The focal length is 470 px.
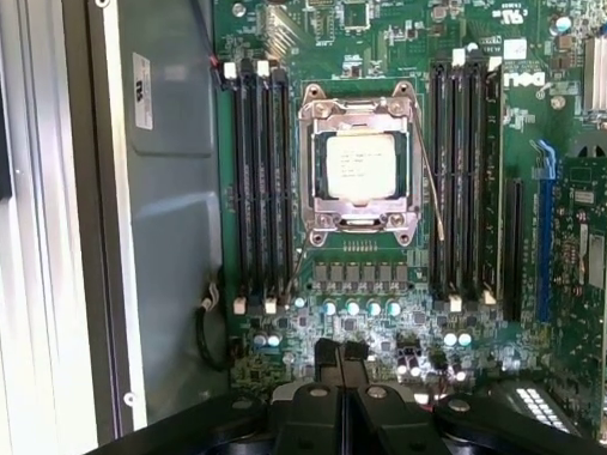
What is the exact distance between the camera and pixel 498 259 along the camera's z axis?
269 millimetres

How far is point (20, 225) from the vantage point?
352 millimetres

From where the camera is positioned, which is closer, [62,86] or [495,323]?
[495,323]

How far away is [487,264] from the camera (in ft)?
0.949

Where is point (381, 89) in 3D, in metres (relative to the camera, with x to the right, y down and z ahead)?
(0.049, -0.086, 0.293)

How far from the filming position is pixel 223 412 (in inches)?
3.89

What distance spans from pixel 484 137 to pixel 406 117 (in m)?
0.048

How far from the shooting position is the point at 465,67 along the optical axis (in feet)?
0.911

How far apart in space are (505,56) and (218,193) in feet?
0.650

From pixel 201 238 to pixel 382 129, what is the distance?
0.419 ft

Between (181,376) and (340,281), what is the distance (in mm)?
123

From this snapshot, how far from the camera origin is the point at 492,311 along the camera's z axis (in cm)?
30.6

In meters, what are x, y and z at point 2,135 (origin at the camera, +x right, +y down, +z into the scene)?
(-0.219, -0.067, 0.338)

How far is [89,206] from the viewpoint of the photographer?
0.160 meters

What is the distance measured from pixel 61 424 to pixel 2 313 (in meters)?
0.099

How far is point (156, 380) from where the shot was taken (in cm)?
18.7

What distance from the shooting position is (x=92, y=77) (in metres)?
0.154

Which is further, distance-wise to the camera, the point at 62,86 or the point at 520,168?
the point at 62,86

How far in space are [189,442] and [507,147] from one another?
266 mm

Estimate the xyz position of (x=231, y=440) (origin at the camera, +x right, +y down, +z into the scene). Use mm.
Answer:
(-14, 42, 94)

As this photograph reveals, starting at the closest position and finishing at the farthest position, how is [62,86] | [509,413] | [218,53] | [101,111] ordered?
[509,413]
[101,111]
[218,53]
[62,86]

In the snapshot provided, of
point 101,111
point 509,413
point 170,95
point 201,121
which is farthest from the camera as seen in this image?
point 201,121

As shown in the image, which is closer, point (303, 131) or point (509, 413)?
point (509, 413)
